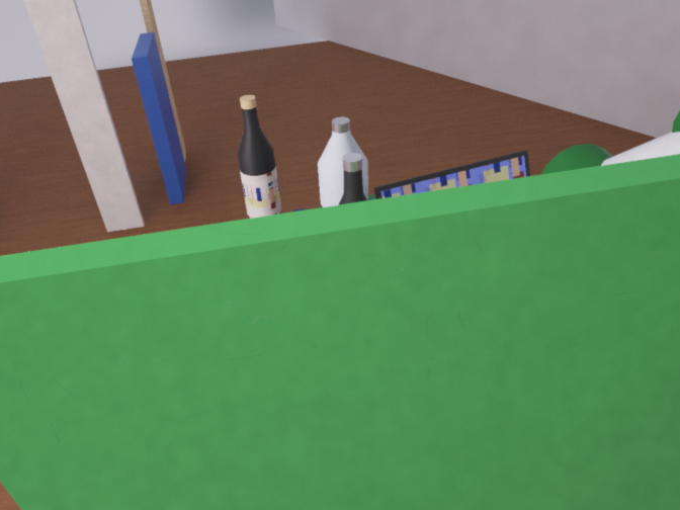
How far from the camera would you say the spot at x=250, y=217 is? (in inches) Answer in JSON. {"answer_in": 46.9}
Looking at this photo, what's the depth of the spot at x=521, y=167? (in inches) Answer in JSON. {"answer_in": 42.0}
What's the depth of the spot at x=291, y=199 in this frame? (in inches) Answer in JSON. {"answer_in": 113.1}
how far between the spot at x=243, y=304 and the bottle at pixel x=257, y=165
(in inches) Answer in JSON. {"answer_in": 35.0}
Is the camera closer to the spot at x=435, y=421 than to the bottle at pixel x=257, y=165? Answer in JSON. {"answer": true}
Report the point-to-point distance between the spot at x=547, y=187 and the spot at x=291, y=199. (in inches) Answer in JSON. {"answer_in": 104.6}
Estimate the real-world distance between the spot at x=250, y=217 and the spot at x=435, y=421. (in inches) Answer in JSON. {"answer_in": 36.1}
Check which of the spot at x=259, y=176 and the spot at x=243, y=304 is farther from the camera. Answer in JSON. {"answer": "spot at x=259, y=176"}
